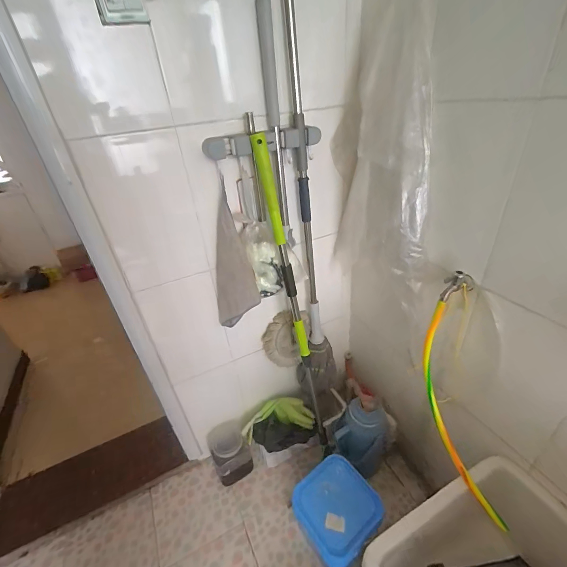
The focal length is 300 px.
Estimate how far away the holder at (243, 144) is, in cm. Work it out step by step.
Edges: (202, 150), (321, 134)
Real size ≈ 31.9 cm
Apparent size = √((321 − 202)² + (150 − 134)²) = 120 px
Distance from the camera = focal length × real size / apparent size = 300 × 31.9 / 120 = 79.8 cm
